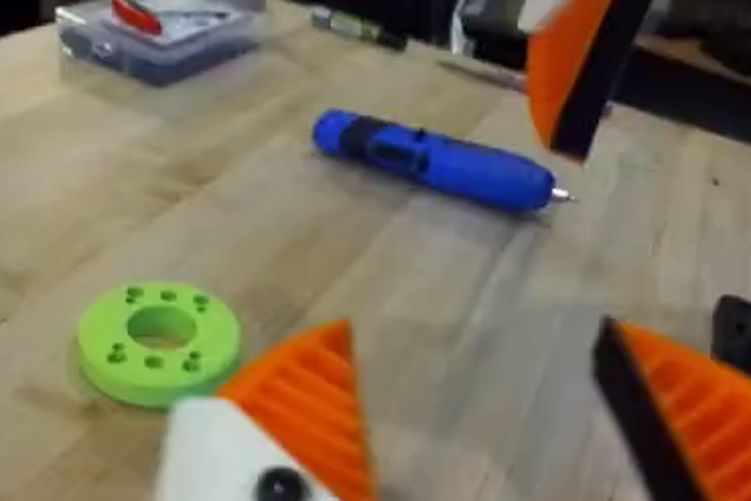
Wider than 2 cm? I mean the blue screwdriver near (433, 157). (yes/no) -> yes
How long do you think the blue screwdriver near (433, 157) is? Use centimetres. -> 22.9 cm
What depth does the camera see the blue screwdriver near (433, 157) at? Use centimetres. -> 60.4 cm
